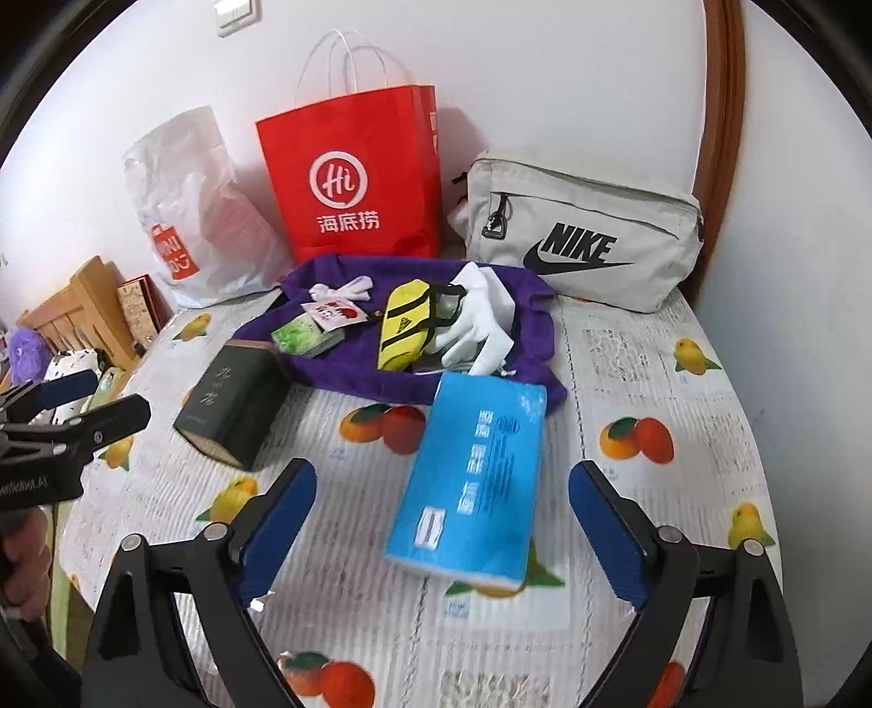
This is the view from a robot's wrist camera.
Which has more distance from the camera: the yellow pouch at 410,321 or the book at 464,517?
yellow pouch
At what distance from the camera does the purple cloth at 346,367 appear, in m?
0.318
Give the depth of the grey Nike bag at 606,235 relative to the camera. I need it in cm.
36.2
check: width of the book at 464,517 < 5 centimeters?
no
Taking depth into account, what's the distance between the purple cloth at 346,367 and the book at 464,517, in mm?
189
